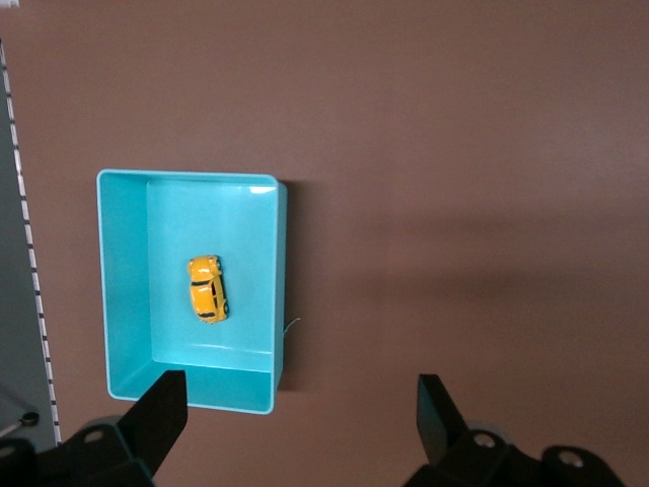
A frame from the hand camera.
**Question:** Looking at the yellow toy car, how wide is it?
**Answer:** About 4.9 cm.

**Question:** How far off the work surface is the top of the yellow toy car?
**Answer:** About 3.3 cm.

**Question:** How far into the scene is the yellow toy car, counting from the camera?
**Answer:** About 59.7 cm.

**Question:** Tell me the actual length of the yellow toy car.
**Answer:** About 10.5 cm.

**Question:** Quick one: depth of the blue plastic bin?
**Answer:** About 62.4 cm.

